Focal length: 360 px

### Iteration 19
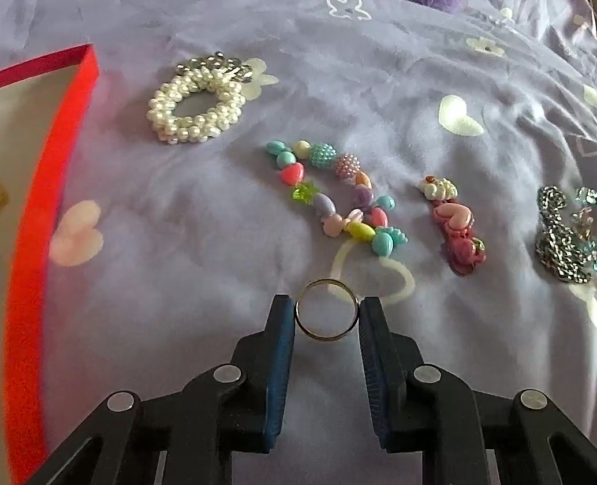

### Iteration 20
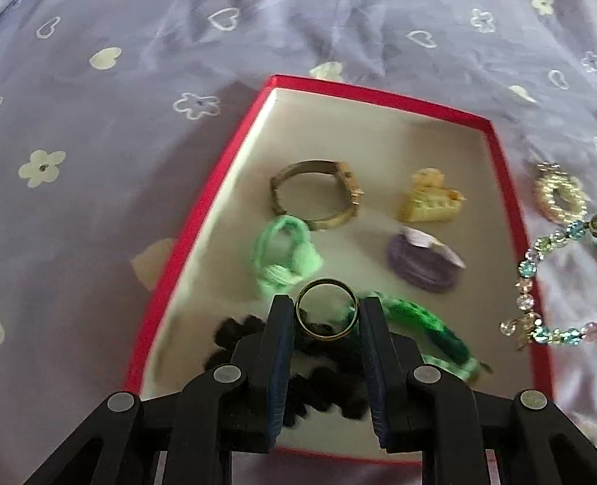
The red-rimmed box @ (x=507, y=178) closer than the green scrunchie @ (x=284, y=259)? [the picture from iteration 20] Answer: No.
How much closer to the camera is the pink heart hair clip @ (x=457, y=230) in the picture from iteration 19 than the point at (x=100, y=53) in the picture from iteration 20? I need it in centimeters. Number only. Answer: 14.5
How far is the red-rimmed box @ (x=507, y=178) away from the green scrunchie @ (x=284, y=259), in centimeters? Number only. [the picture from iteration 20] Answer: 18.3
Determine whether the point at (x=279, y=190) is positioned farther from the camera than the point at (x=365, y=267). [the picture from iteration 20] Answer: Yes.
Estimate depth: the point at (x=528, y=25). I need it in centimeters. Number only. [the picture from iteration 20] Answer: 40.1
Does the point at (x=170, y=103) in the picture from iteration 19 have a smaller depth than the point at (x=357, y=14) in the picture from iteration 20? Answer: Yes.
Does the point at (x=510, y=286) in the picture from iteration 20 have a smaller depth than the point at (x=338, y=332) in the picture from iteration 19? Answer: No.
